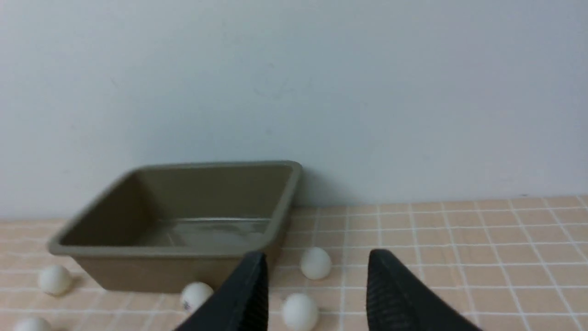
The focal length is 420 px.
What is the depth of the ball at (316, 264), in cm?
52.5
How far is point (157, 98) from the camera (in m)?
0.646
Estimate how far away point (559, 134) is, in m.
0.587
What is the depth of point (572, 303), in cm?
44.9
